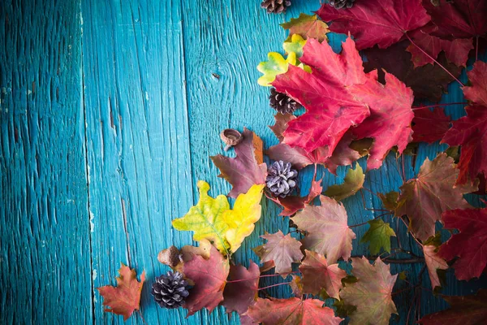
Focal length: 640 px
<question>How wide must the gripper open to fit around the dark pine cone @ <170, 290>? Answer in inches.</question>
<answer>approx. 1.4 in</answer>
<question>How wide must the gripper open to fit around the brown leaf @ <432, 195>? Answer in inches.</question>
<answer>approx. 2.7 in</answer>
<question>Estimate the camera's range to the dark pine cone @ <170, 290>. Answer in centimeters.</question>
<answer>approx. 60.6 cm</answer>
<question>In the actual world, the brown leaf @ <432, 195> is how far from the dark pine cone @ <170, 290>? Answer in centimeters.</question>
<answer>approx. 25.6 cm</answer>
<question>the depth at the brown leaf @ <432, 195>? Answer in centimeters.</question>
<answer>approx. 57.0 cm</answer>
